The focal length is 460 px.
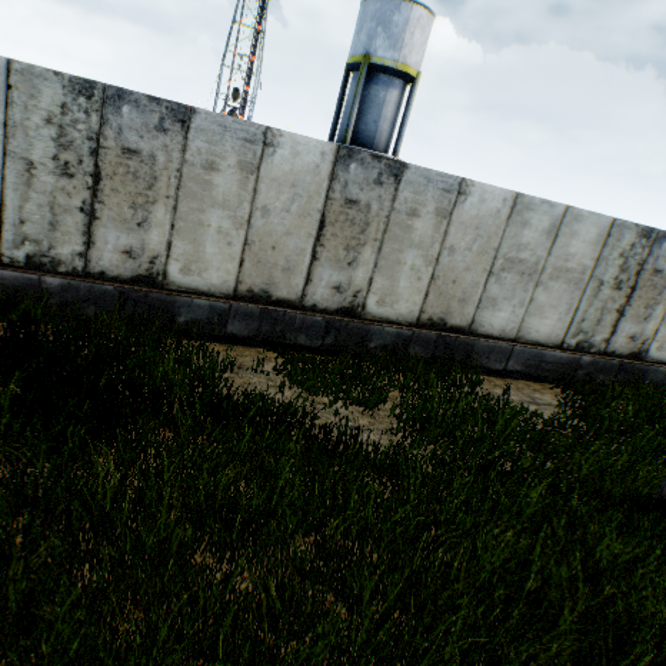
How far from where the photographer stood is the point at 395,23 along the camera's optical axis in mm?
22918

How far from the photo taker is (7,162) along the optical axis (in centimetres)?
606

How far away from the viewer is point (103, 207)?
22.0 ft

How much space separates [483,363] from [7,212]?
363 inches

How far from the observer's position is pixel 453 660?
330 centimetres

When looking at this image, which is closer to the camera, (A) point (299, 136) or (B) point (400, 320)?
(A) point (299, 136)

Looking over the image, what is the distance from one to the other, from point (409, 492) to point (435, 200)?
209 inches

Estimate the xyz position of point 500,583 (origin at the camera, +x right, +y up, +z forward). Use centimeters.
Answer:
(144, -217, 433)

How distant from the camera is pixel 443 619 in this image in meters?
3.75

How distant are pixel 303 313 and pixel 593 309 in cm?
655

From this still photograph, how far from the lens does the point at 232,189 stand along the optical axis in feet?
23.6

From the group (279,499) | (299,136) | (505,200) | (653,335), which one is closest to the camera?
(279,499)

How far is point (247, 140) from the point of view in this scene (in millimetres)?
6976

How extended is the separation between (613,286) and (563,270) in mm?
1440

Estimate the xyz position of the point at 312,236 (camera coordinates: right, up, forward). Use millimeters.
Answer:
(-384, 1716, 7925)

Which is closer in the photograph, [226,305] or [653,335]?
[226,305]

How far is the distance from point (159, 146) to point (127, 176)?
67 cm

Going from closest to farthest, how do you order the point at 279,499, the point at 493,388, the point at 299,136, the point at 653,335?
1. the point at 279,499
2. the point at 299,136
3. the point at 493,388
4. the point at 653,335

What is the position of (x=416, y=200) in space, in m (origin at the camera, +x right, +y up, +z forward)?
(1.48, 2.41, 8.27)

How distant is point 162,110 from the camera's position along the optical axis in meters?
6.43

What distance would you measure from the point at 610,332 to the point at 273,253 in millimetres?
8009

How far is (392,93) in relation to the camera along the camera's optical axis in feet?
80.8

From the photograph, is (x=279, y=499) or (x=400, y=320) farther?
(x=400, y=320)
